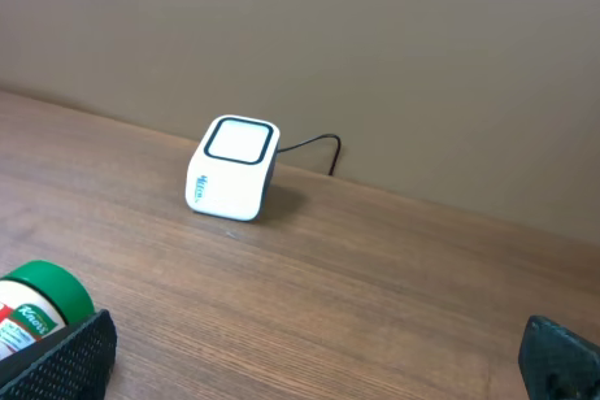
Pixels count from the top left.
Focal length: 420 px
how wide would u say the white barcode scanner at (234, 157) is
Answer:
3.7 in wide.
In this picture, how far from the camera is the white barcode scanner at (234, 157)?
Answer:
That's 19.5 in.
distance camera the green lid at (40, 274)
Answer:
It's about 10.8 in away.
